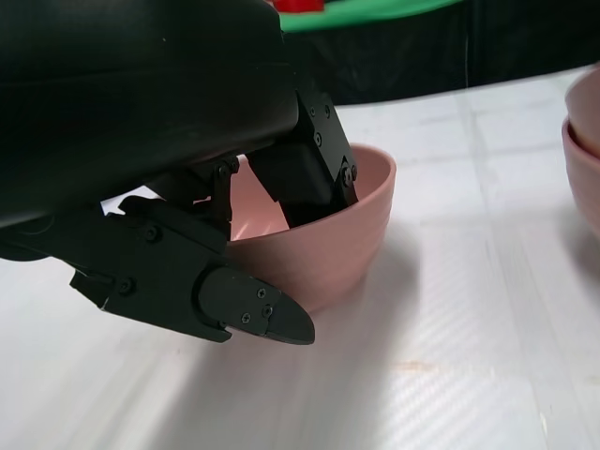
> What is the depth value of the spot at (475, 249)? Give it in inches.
7.4 inches
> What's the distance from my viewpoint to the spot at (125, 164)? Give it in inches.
2.4 inches
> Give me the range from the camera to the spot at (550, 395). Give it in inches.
4.7 inches
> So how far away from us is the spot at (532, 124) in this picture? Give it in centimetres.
29.8 centimetres
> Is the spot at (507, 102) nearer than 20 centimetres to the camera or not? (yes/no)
No
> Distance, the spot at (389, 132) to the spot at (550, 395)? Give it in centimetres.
28.0 centimetres
